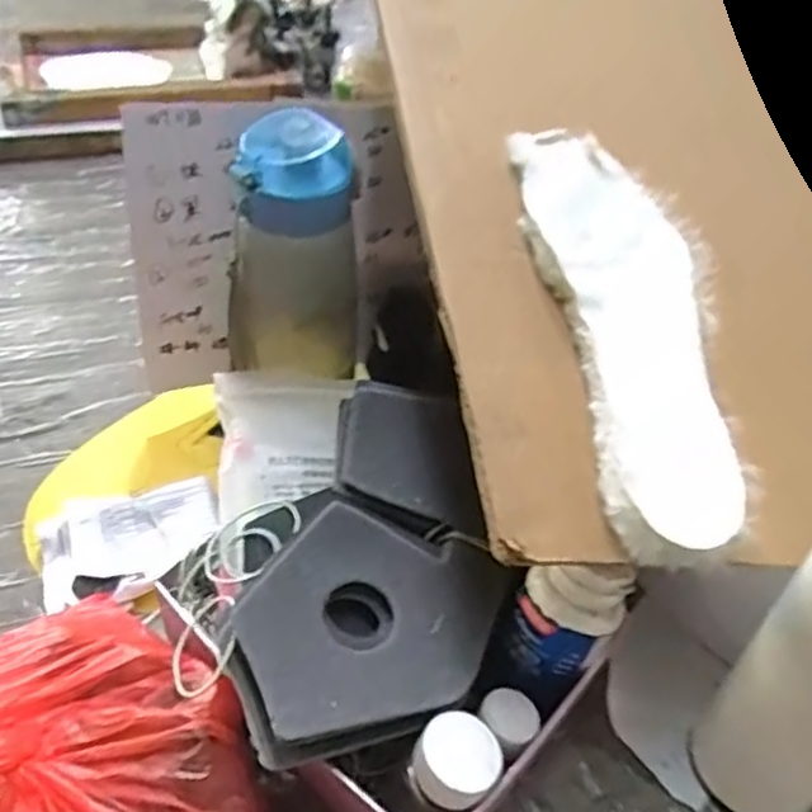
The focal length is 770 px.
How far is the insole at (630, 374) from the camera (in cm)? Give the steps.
Opposite edges: (560, 129), (691, 567)
Real span ≈ 23.5 cm
Apparent span = √((691 - 560)² + (567 - 129)²) = 457 px
Distance = focal length × real span / apparent span = 770 × 23.5 / 457 = 39.6 cm
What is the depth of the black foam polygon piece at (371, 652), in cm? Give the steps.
Opposite edges: (232, 607), (501, 607)
Real span ≈ 13.0 cm
Apparent span = 501 - 232 = 269 px
Distance = focal length × real span / apparent span = 770 × 13.0 / 269 = 37.2 cm
